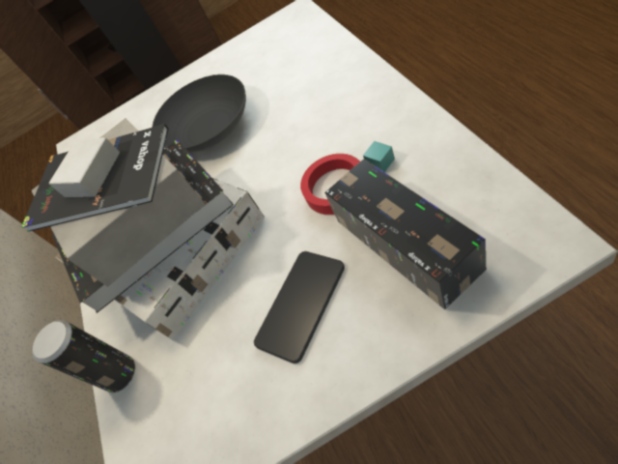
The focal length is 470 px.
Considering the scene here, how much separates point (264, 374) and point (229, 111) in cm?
53.0

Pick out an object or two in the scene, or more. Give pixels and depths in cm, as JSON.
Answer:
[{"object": "book", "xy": [116, 188], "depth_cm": 58.0}, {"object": "block", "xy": [85, 167], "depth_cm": 57.3}, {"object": "phone", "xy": [299, 306], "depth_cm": 61.2}, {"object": "can", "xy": [83, 357], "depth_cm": 56.3}]

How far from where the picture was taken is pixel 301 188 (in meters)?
0.705

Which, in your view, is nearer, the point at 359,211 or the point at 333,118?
the point at 359,211

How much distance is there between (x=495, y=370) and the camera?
1.178 m

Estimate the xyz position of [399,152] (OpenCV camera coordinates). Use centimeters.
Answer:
(13.9, -12.2, 71.6)

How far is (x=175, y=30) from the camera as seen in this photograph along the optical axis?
2.056 meters

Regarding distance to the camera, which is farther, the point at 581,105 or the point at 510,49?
the point at 510,49

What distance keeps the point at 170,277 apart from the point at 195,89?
456mm

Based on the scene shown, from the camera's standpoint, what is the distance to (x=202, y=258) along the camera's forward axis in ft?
2.131

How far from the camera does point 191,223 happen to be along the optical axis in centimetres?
64.7

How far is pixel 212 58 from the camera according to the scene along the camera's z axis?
1.042m

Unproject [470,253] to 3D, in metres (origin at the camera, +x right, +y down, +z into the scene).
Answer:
(0.177, 0.024, 0.510)

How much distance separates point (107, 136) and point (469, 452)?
3.380ft

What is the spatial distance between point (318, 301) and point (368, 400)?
0.461 feet

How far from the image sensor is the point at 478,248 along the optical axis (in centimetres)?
51.6

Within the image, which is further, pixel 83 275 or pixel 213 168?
pixel 213 168

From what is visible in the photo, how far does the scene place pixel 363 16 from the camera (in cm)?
221.9
